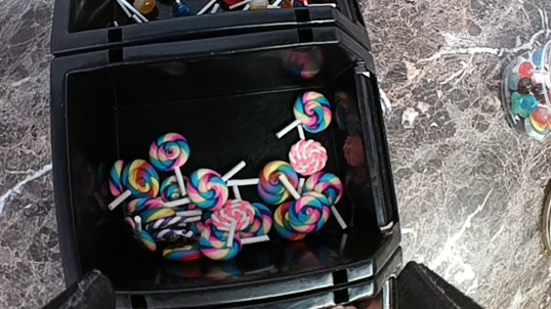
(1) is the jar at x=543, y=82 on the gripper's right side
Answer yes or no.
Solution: Yes.
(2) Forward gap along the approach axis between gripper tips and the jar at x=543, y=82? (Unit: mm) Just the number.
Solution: 148
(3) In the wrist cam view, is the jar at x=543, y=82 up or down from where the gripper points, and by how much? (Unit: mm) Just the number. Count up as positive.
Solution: 17
